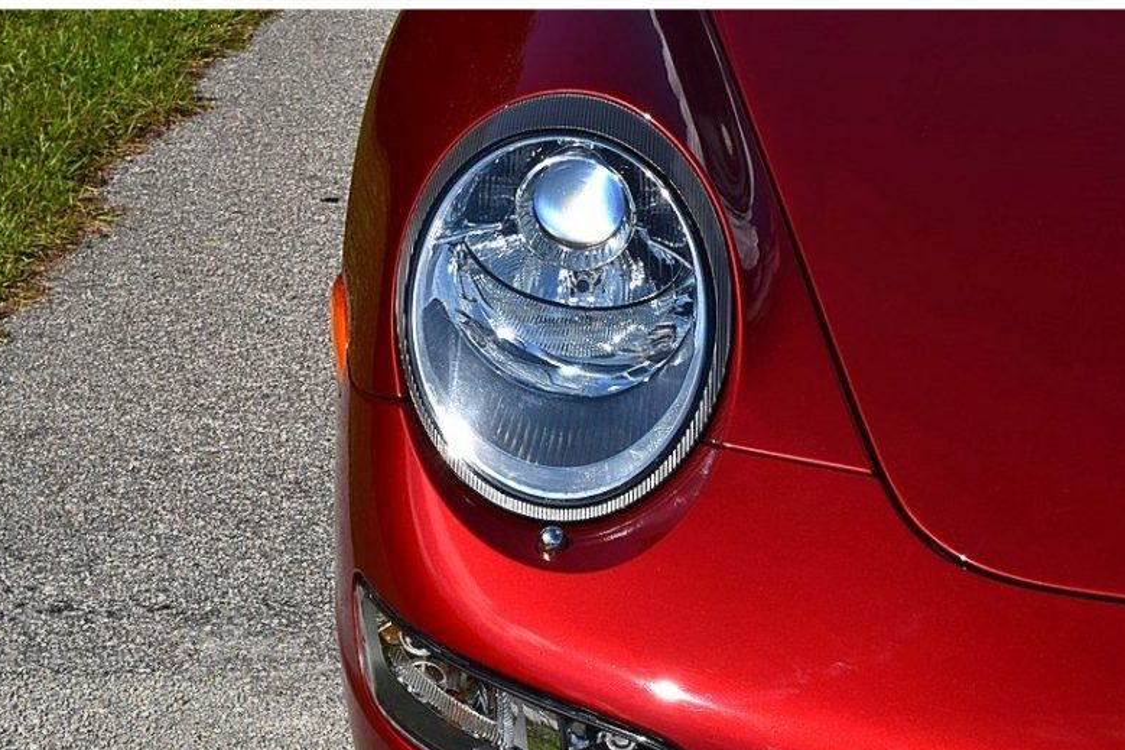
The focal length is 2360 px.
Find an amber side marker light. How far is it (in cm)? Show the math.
Pixel: (340, 325)
Edges: (338, 276), (341, 380)
Size in the image = √((341 - 338)² + (380 - 276)²) = 104 px
Real size ≈ 7.6 cm
Depth = focal length · real size / size in the image = 2360 · 7.6 / 104 = 172.5 cm
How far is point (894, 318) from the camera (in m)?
1.484
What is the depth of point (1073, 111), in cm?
155.6
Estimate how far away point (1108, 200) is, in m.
1.523
